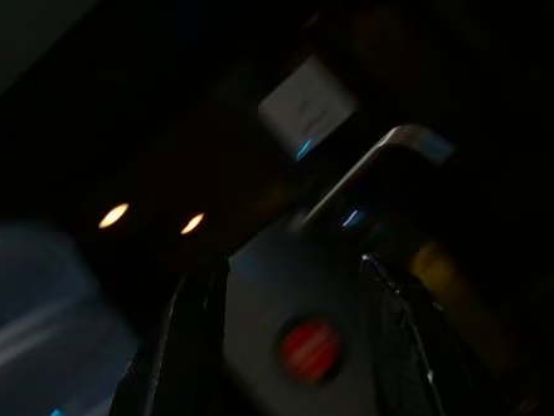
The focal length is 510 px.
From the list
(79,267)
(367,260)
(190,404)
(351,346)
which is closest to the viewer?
(190,404)

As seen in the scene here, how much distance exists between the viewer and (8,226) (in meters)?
0.492

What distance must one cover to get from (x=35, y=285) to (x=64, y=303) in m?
0.041

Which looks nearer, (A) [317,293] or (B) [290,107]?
(A) [317,293]

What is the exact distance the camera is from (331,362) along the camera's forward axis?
35.1 centimetres

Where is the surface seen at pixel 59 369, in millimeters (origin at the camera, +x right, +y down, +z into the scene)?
(-208, 155, 468)

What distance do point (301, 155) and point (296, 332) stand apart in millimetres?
278

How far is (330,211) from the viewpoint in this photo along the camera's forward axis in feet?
1.260

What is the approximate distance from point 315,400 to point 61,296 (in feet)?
0.985

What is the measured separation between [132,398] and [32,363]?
445 millimetres

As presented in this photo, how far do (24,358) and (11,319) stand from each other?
0.062 m

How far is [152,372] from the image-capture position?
7.1cm

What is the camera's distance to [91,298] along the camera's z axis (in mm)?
519

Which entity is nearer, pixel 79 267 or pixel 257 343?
pixel 257 343

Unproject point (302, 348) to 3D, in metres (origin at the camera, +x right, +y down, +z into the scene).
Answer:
(0.018, 0.100, 0.354)

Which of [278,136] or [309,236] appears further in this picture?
[278,136]

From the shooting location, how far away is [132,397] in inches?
2.68

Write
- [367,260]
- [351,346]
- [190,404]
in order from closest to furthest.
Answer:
1. [190,404]
2. [367,260]
3. [351,346]

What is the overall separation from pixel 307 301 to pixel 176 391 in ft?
0.985

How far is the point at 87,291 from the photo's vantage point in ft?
1.727

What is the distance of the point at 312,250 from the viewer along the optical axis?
38.3cm

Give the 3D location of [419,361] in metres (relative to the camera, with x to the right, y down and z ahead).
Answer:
(0.021, 0.023, 0.074)

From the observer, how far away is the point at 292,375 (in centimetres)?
35.4
